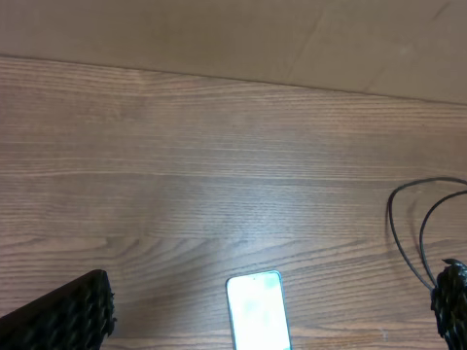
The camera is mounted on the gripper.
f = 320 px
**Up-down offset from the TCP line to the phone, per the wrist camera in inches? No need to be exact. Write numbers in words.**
Down twelve inches

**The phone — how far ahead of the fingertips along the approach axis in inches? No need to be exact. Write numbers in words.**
Nine inches

